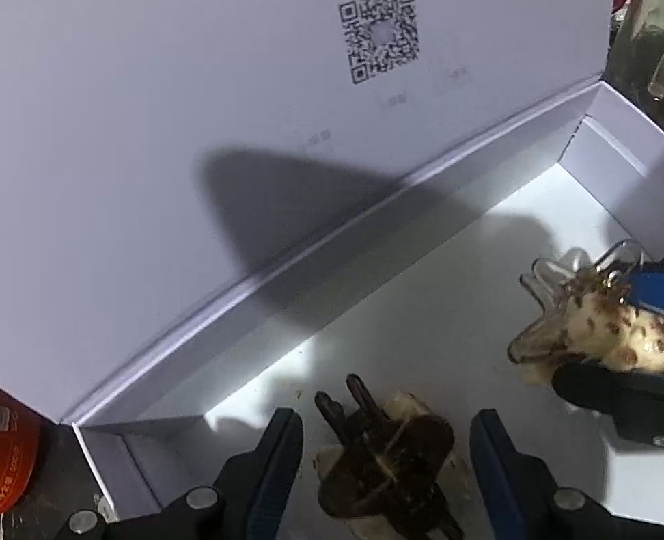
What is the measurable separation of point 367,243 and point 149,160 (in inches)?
2.81

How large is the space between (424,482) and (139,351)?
0.09 meters

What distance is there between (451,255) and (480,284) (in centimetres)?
1.6

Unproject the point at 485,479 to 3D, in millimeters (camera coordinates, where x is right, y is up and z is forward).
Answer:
(35, -49, 84)

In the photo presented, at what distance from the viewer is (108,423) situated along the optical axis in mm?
100

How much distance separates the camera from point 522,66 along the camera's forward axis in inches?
4.27

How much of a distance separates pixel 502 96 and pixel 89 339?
5.12 inches

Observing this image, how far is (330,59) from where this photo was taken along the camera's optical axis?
0.260 ft

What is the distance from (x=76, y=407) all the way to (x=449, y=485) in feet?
0.38

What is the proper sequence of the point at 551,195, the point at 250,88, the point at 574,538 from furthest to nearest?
the point at 551,195 > the point at 250,88 > the point at 574,538

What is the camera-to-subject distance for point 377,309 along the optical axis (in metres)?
0.15

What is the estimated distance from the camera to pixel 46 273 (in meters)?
0.07

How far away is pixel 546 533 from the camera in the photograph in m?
0.06

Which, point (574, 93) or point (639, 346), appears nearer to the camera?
point (639, 346)

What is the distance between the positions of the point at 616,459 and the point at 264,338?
0.14 m

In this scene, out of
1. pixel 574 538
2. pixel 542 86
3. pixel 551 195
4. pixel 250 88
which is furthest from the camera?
pixel 551 195

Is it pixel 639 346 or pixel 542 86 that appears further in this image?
pixel 542 86

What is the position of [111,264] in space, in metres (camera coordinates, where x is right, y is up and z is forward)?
(-0.046, 0.002, 0.079)

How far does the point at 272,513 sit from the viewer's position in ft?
0.26

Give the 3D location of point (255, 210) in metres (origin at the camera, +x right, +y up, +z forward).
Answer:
(-0.017, 0.013, 0.093)

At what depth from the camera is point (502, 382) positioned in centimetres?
13.8

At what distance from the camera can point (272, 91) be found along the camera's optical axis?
0.254ft

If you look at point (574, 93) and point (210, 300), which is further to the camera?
point (574, 93)
